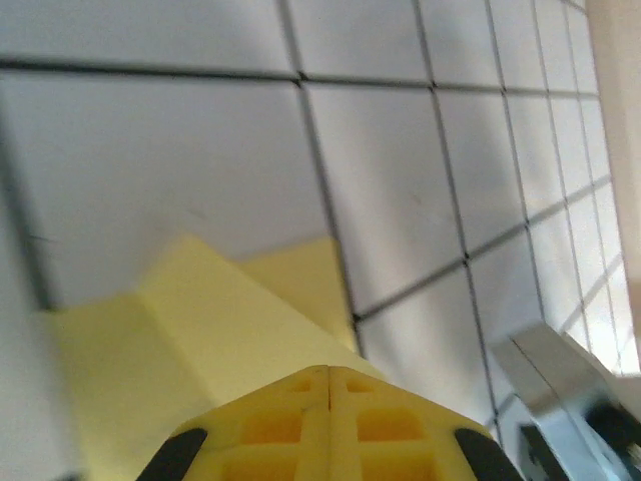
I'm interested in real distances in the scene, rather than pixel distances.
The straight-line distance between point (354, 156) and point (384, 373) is 96 mm.
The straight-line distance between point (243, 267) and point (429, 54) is 169 mm.
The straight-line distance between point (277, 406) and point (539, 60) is 390 mm.
